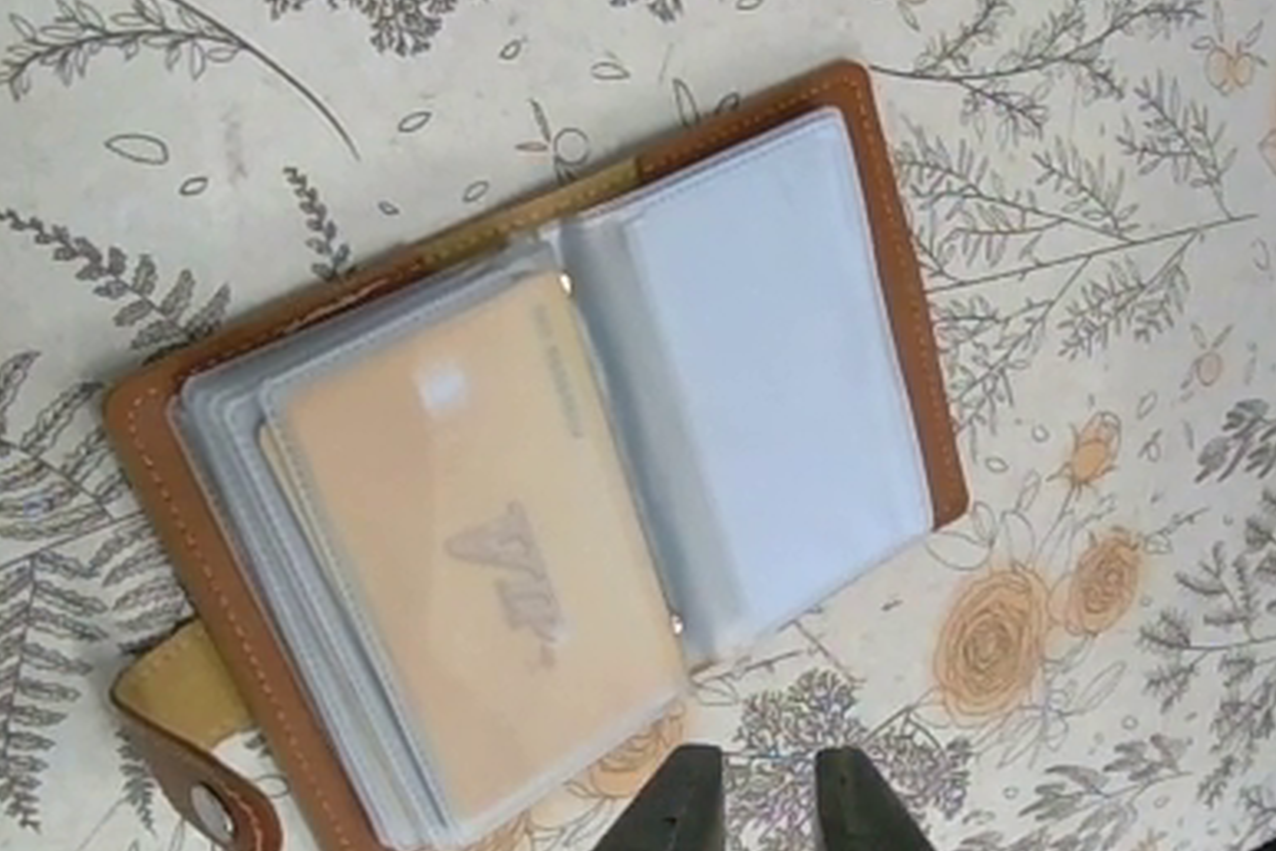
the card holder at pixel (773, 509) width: 4 inches
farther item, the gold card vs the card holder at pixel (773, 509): the card holder
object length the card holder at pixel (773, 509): 7 inches
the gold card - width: 2 inches
